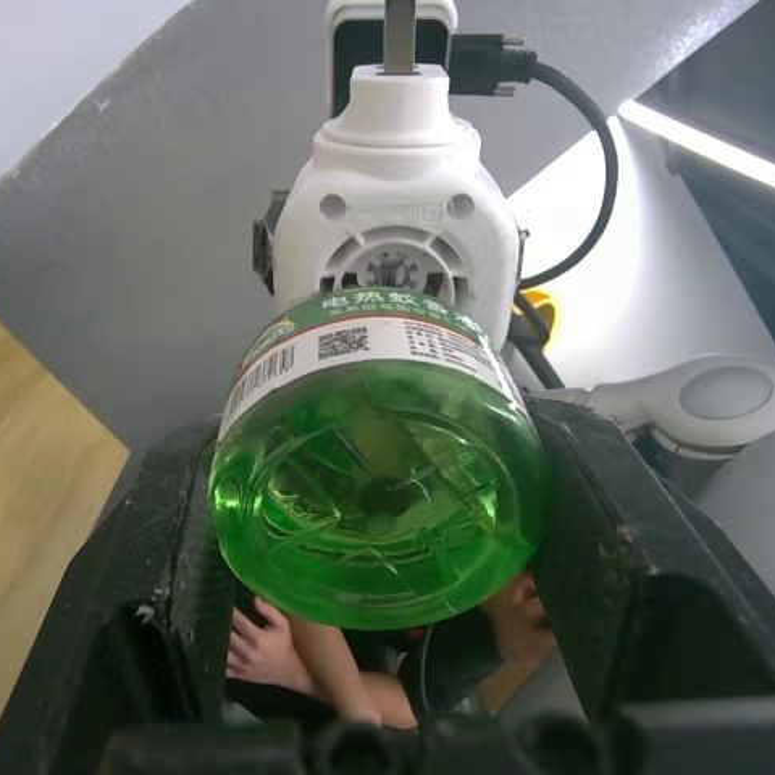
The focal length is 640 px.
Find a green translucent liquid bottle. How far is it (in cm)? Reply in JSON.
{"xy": [378, 480], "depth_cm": 7.9}
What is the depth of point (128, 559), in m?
0.063
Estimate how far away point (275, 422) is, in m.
0.075
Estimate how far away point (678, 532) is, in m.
0.063
